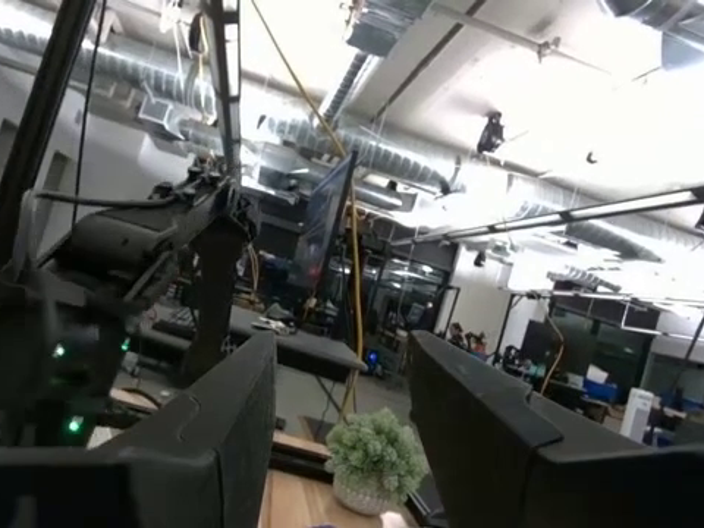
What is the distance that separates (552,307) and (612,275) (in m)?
0.868

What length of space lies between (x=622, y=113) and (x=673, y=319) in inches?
137.01

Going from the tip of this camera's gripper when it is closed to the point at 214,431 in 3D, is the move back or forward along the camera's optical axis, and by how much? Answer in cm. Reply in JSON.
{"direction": "back", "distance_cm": 4.8}

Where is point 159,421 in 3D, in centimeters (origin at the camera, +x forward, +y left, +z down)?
(6.3, 2.7, 2.2)

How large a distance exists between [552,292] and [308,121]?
3627 millimetres

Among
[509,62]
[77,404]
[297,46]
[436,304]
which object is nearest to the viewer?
[77,404]

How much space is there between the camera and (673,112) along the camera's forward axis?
3.628 m

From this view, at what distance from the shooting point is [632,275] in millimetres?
6237

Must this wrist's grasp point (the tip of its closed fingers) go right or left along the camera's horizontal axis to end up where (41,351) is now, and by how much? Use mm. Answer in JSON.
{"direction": "left", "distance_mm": 169}

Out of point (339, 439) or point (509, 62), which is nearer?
point (339, 439)

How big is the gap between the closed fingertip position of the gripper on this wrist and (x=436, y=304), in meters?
6.140

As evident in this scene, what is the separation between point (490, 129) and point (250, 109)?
2.378m

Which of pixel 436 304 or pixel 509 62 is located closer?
pixel 509 62

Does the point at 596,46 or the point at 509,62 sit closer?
the point at 596,46

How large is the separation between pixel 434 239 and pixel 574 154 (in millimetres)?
2021

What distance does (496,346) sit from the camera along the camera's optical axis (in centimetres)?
608.1

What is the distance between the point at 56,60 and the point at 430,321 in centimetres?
571.0

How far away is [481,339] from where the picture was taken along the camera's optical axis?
19.988 ft

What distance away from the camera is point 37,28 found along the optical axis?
4.069m

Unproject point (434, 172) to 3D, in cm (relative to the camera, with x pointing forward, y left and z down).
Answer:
(544.7, -90.7, -102.5)

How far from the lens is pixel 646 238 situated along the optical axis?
19.000 feet

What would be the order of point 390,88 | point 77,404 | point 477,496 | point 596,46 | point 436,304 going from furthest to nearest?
point 436,304, point 390,88, point 596,46, point 77,404, point 477,496

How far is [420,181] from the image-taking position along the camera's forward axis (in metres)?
5.605

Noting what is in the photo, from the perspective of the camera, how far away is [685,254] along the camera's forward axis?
18.952ft

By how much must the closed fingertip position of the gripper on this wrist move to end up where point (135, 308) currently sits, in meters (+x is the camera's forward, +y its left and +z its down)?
(0.211, 0.152, 0.012)

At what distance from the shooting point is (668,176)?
453.2cm

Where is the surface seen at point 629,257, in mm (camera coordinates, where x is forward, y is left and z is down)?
(6150, -3371, -79)
